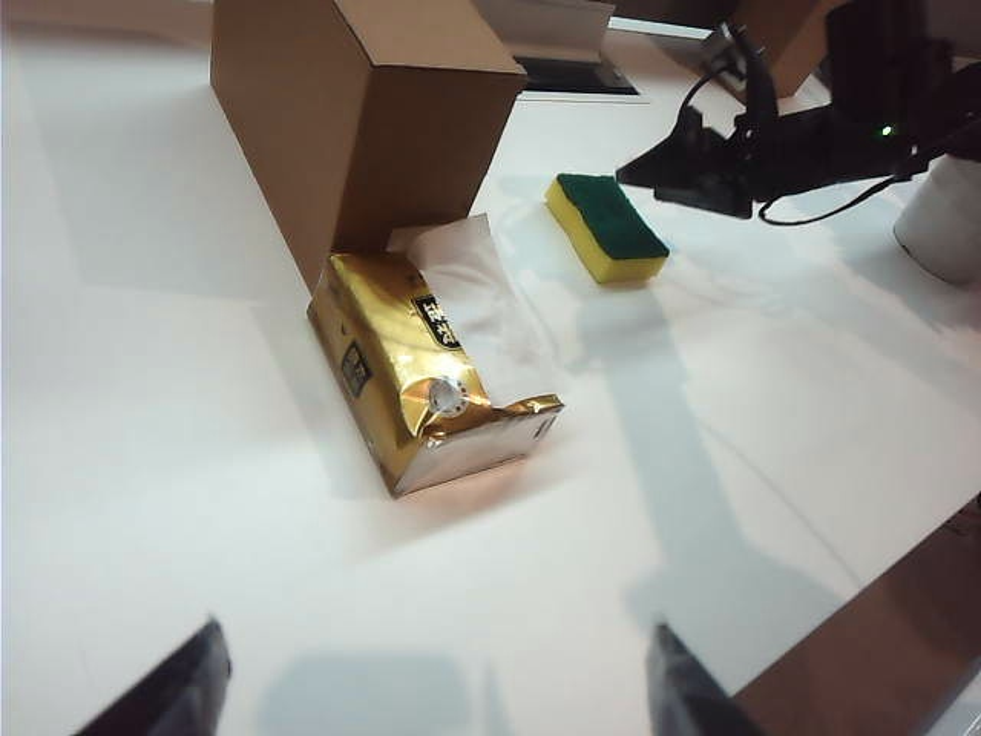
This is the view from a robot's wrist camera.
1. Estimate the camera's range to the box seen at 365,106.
34.1 cm
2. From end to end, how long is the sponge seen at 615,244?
11.7 cm
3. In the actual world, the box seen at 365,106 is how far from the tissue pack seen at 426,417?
15.7 cm
